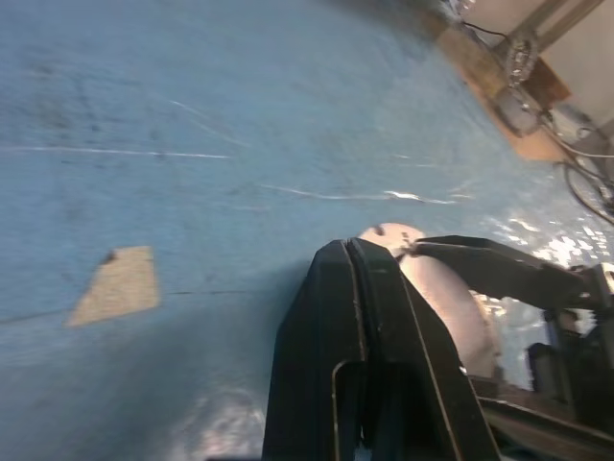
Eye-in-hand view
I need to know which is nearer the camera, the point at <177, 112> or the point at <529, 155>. point at <177, 112>
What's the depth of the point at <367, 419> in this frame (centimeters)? 6.5
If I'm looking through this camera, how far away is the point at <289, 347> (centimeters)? 6.6
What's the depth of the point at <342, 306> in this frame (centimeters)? 6.8
